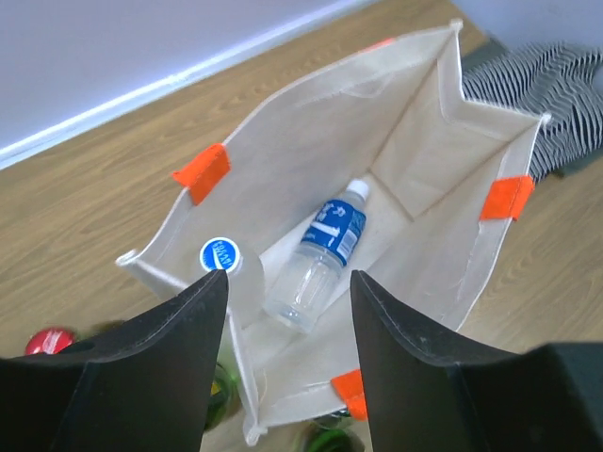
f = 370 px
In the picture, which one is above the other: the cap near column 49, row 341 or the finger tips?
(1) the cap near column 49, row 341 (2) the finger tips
(2) the finger tips
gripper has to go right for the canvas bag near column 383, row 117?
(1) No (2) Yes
(2) Yes
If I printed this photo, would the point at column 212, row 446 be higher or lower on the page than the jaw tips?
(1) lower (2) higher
(1) lower
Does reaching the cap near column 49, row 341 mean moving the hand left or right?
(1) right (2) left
(2) left
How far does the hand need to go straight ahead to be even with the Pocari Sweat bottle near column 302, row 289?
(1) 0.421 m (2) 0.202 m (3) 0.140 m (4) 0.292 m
(3) 0.140 m
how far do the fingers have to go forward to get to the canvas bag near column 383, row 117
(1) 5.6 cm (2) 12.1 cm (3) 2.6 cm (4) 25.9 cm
(4) 25.9 cm
